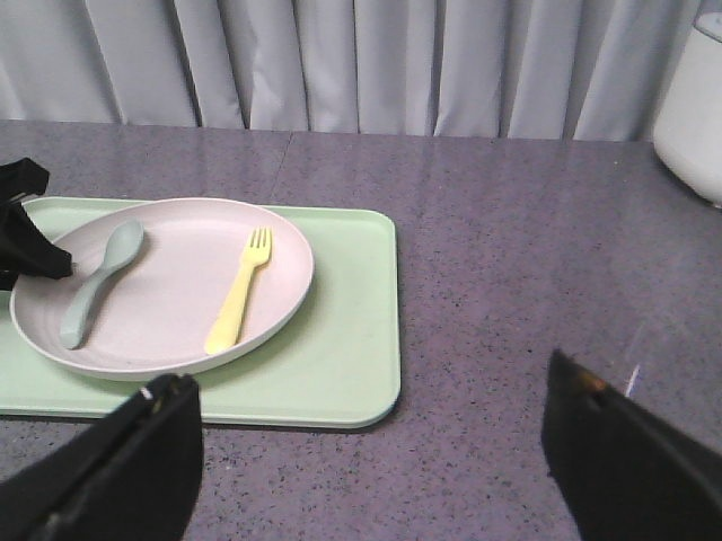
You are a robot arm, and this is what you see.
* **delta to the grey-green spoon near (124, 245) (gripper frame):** left 8.4 in / down 3.7 in / forward 14.5 in
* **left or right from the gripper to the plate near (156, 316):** left
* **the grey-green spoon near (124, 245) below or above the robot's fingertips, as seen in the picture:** above
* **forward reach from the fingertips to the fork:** 10.8 in
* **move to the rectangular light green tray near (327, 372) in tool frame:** left 1.0 in / down 5.6 in / forward 9.5 in
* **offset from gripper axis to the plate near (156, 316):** left 6.4 in / down 4.9 in
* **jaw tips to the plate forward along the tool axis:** 11.6 in
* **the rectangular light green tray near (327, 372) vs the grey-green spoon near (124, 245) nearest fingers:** the rectangular light green tray
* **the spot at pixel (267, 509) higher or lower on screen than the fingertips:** lower
